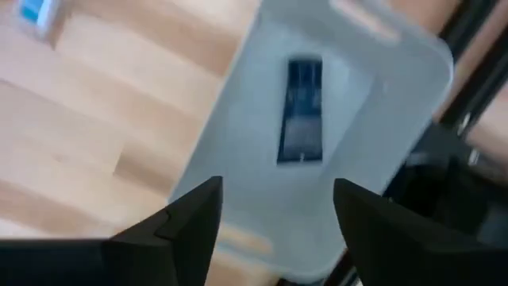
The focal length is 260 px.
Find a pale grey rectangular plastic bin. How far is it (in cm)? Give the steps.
Pixel: (398, 71)
Opposite edges: (223, 89), (397, 171)
Size in the image = √((397 - 223)² + (171 - 89)²) = 192 px
Physical size ≈ 16.3 cm
Depth = focal length · physical size / size in the image = 260 · 16.3 / 192 = 22.1 cm
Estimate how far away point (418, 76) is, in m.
0.18
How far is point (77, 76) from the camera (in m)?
0.22
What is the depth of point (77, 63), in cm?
22.0
